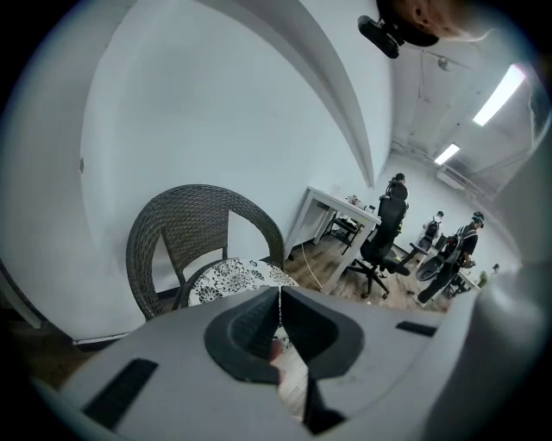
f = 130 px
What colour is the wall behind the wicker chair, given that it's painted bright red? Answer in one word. White
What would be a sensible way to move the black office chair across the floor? Roll it by its backrest
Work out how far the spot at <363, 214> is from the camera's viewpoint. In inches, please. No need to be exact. 31
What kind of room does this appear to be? An office or workspace
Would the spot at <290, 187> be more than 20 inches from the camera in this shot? Yes
